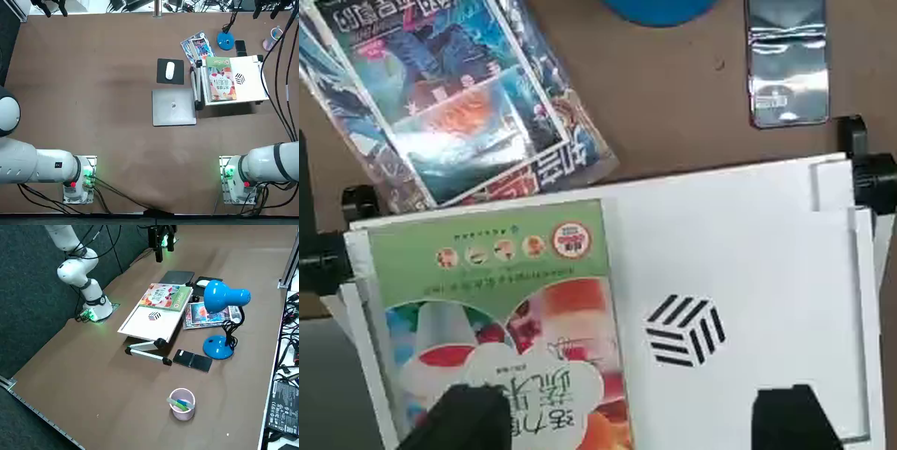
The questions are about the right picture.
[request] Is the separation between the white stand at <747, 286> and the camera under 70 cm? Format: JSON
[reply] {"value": true}
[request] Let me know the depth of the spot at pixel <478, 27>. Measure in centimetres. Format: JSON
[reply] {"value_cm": 53.5}
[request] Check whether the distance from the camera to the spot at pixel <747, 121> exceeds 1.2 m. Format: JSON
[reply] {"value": false}
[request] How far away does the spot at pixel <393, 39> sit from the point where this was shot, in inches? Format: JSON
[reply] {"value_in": 20.7}
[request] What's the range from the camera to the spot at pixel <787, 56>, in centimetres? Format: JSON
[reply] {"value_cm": 52.0}
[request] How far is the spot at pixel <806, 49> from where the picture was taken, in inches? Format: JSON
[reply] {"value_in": 20.3}
